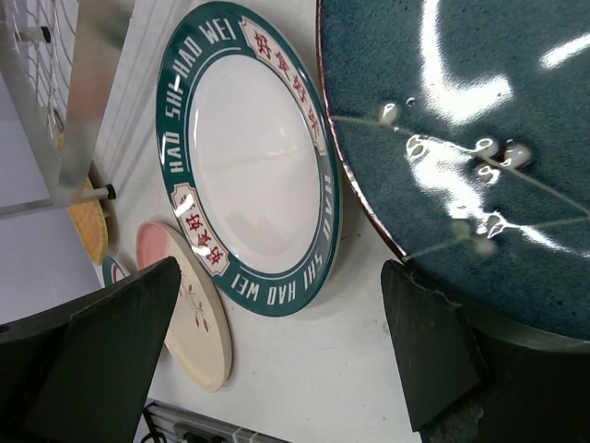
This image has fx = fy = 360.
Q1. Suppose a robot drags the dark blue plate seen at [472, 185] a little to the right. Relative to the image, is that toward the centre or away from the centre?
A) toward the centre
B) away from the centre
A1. B)

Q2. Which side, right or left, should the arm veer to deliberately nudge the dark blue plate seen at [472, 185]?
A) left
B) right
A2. B)

